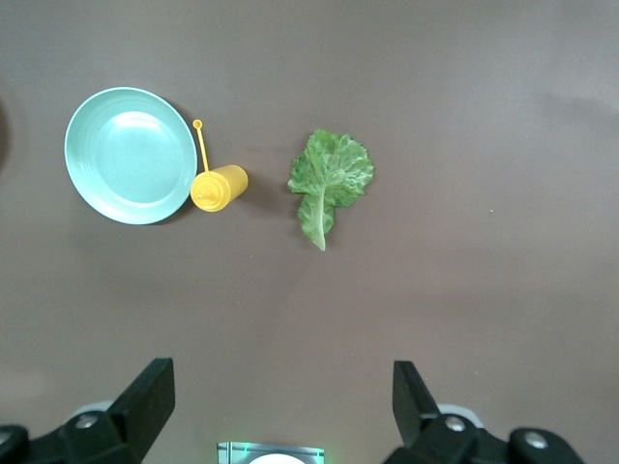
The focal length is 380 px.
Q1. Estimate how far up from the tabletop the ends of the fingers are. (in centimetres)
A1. 43.0 centimeters.

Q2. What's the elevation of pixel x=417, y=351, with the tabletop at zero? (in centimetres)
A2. 0.0 centimeters.

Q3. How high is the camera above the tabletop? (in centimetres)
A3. 57.5 centimeters.

